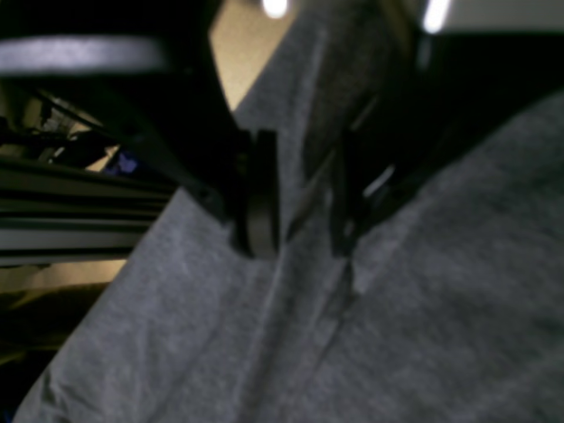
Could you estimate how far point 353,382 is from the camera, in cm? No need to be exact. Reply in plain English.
Looking through the camera, point 353,382 is about 12cm away.
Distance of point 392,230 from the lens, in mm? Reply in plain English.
The estimated depth of point 392,230 from the camera is 118mm.
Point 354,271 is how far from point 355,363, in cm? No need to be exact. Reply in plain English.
The vector from point 355,363 to point 354,271 has a length of 3cm.
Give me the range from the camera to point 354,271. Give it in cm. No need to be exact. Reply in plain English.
Measured from the camera, point 354,271 is 13cm away.
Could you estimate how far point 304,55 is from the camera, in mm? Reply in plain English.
The depth of point 304,55 is 127mm.
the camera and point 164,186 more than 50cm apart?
no
